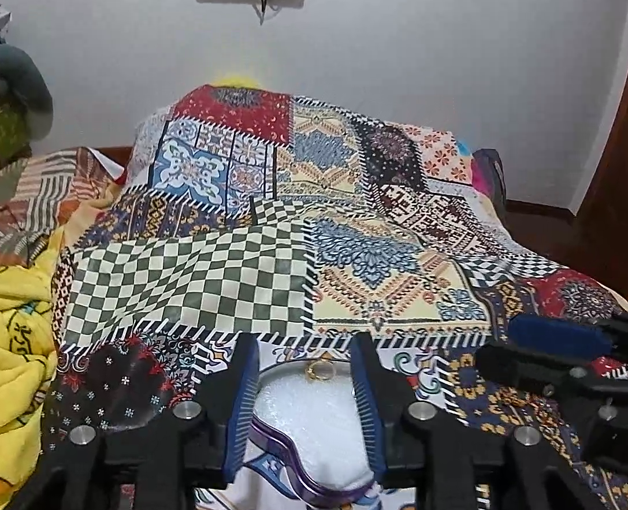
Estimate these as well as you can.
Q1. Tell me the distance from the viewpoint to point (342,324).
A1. ~29.5 cm.

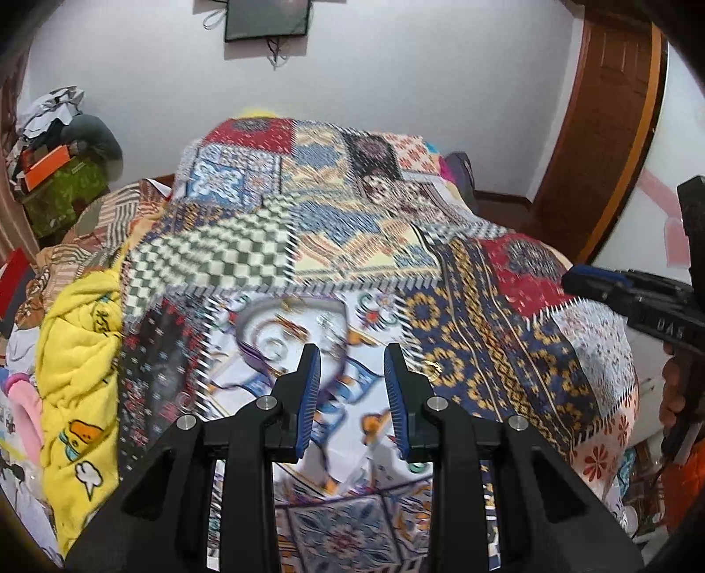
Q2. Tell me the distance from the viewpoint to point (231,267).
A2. ~27.6 cm.

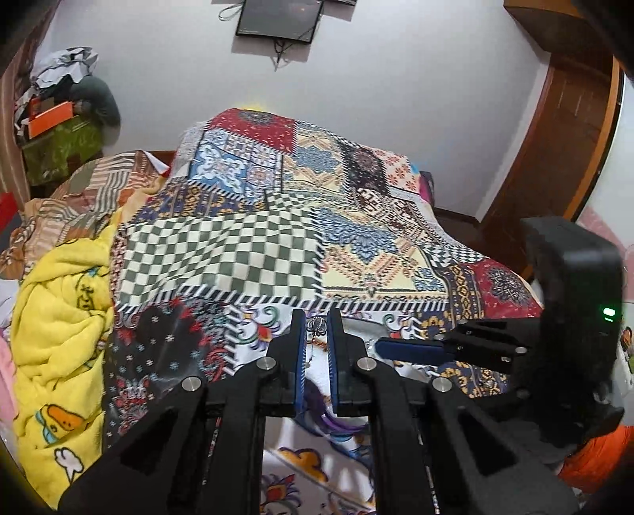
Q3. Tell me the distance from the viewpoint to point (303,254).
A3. ~26.9 cm.

